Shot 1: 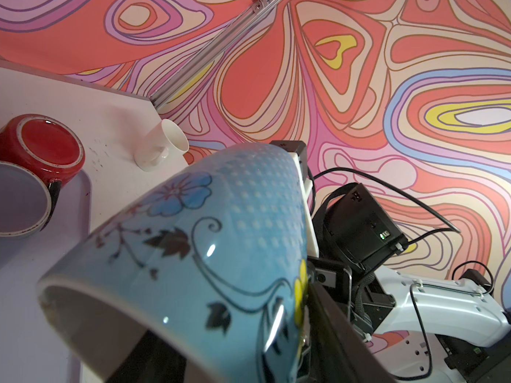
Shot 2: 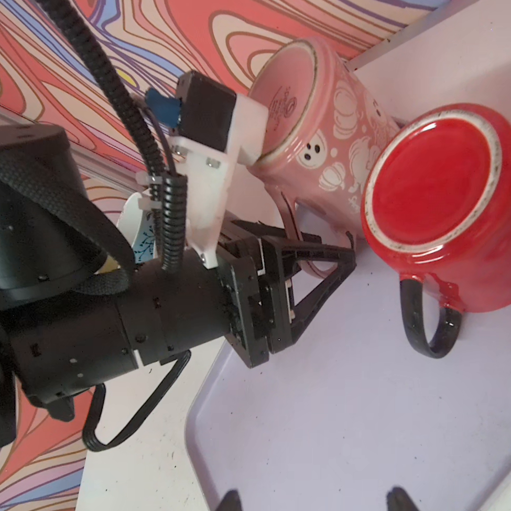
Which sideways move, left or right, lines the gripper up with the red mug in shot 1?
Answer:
left
